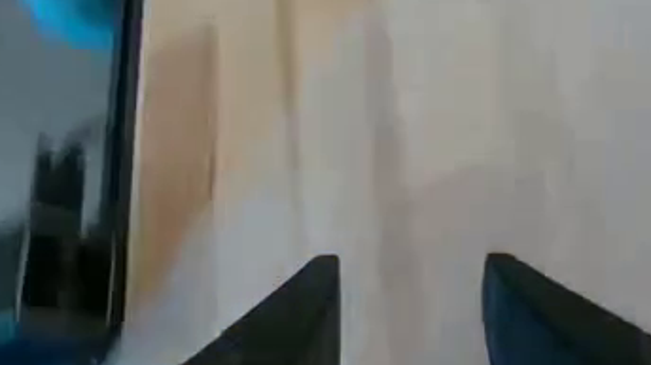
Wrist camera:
**whats closer to the camera the spot at (95, 278) or the spot at (581, 125)**
The spot at (581, 125)

**whats closer to the camera the spot at (352, 48) or the spot at (421, 311)**
The spot at (421, 311)

**Estimate the distance between the camera and the spot at (612, 55).**
Approx. 210 mm

**Please tell me the depth of the spot at (25, 330) as seen from the camera.**
Approx. 236 mm

**Give me the depth of the spot at (617, 23).**
Approx. 213 mm

**how far is it the spot at (421, 311) to the spot at (352, 48)**
Approx. 118 mm

